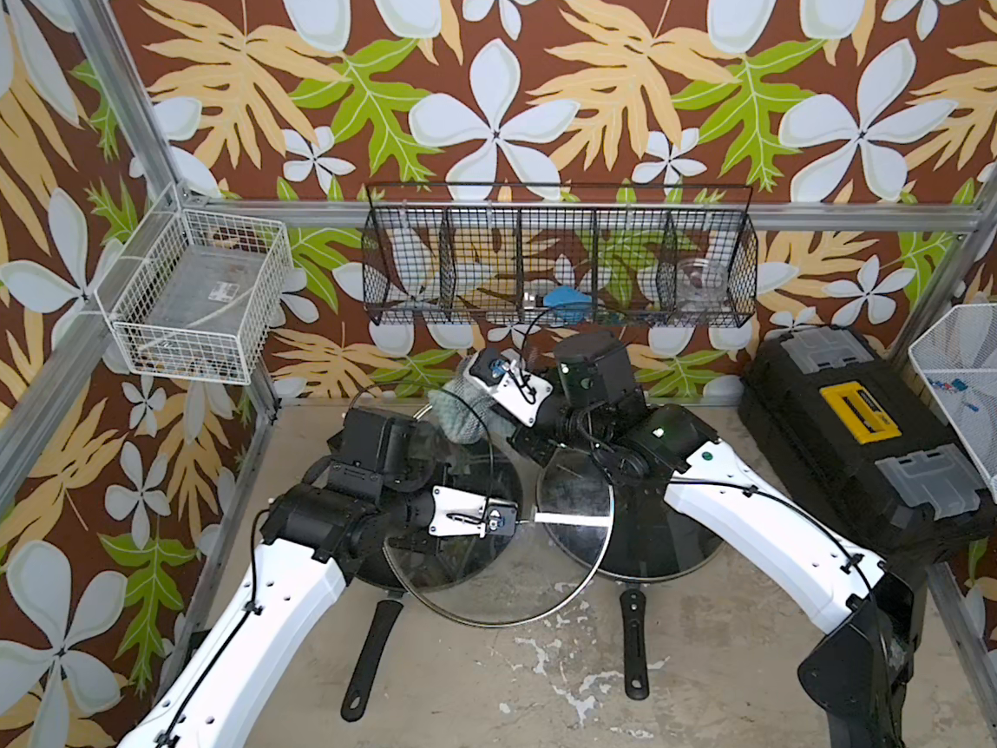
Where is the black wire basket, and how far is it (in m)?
(500, 252), 1.012 m
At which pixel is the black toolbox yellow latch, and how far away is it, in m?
(853, 431), 0.950 m
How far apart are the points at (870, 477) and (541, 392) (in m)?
0.53
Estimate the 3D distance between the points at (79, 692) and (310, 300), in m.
0.67
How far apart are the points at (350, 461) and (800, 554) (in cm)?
39.1
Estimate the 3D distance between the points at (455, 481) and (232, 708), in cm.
32.3
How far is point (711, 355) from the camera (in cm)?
119.9
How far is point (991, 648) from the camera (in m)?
0.97
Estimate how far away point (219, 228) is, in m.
0.94
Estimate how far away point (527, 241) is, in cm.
98.8
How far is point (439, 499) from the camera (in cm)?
67.4
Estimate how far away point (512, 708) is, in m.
0.87
